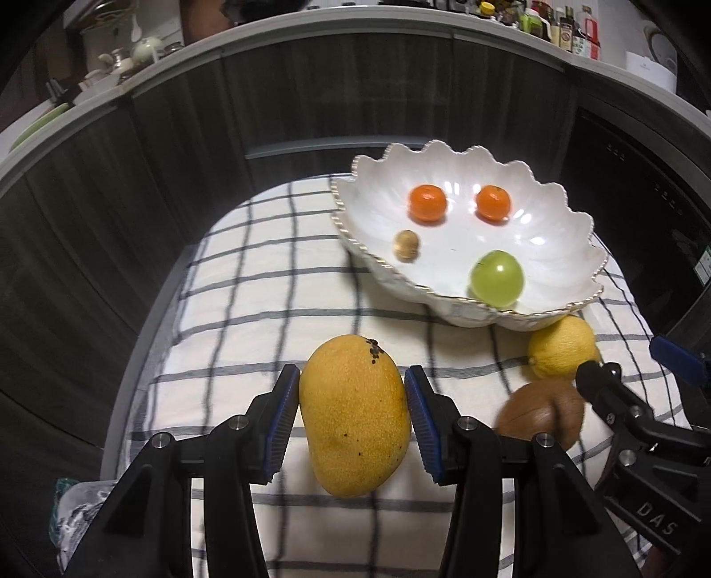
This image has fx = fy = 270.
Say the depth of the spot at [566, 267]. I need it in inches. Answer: 8.8 inches
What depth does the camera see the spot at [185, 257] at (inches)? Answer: 38.8 inches
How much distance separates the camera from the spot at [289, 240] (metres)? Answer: 0.305 metres
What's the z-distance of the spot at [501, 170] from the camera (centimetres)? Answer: 30.0 centimetres
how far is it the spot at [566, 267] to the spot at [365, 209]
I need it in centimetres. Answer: 22.9 centimetres
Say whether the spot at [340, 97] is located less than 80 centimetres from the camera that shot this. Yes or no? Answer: yes
